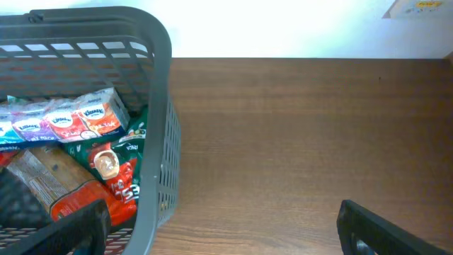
In 3D, how far are the fingertips from the basket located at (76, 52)?
Answer: The gap is 34.6 cm.
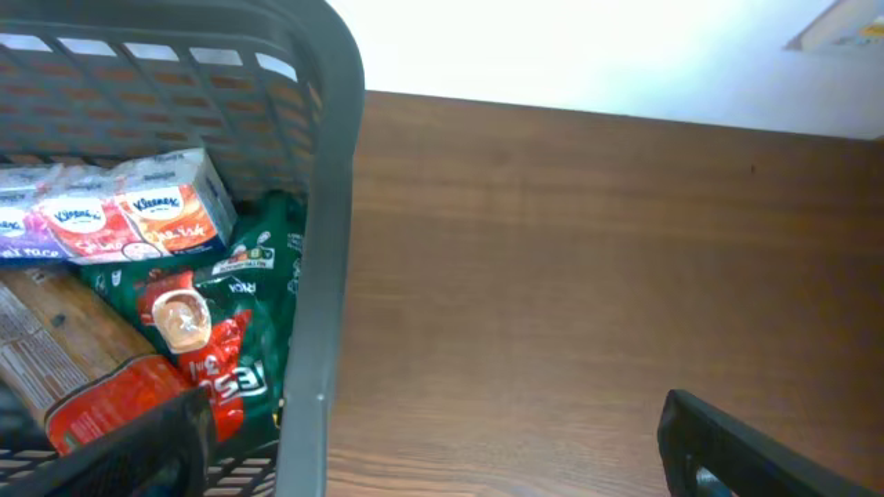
In 3D, how far are the fingertips from the basket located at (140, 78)?
Answer: The gap is 30.1 cm.
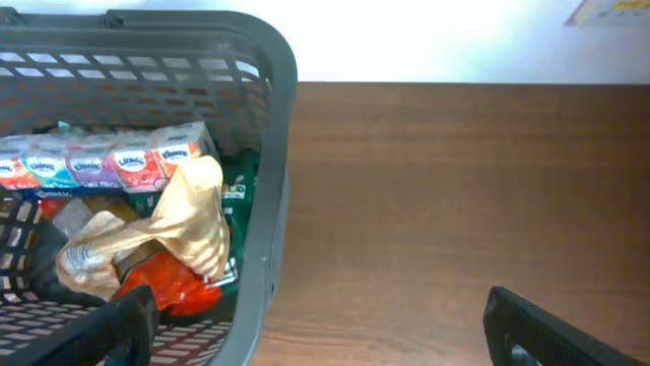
In 3D, how far are the fingertips from the basket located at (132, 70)?
Answer: The gap is 34.4 cm.
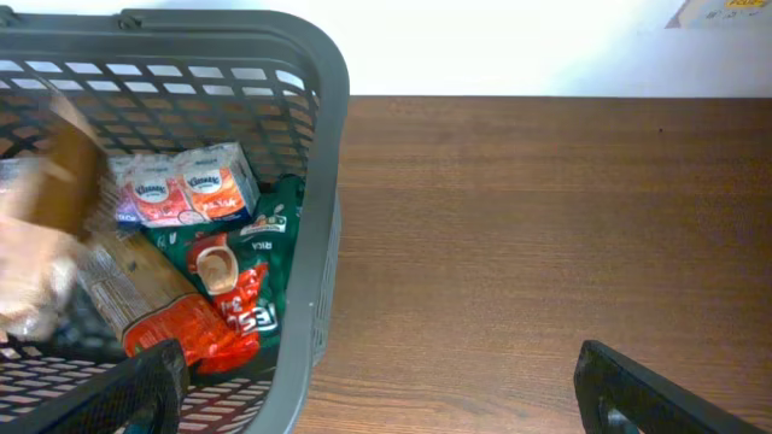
In 3D, how far are the fingertips from the basket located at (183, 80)?
Answer: The gap is 32.5 cm.
